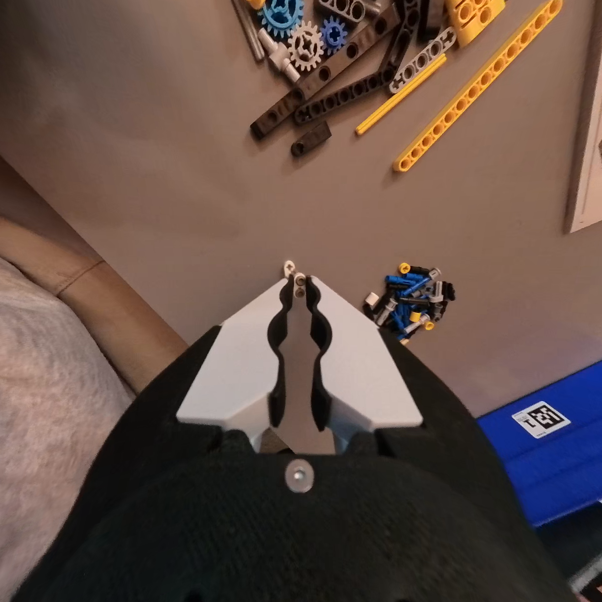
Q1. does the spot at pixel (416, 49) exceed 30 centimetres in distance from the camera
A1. No.

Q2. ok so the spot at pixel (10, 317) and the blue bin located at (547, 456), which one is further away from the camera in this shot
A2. blue bin located at (547, 456)

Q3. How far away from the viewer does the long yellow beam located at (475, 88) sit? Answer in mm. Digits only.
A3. 140

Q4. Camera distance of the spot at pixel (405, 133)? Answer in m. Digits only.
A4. 0.150

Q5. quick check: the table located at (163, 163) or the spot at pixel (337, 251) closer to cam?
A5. table located at (163, 163)

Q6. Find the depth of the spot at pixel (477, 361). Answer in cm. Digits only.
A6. 26.4

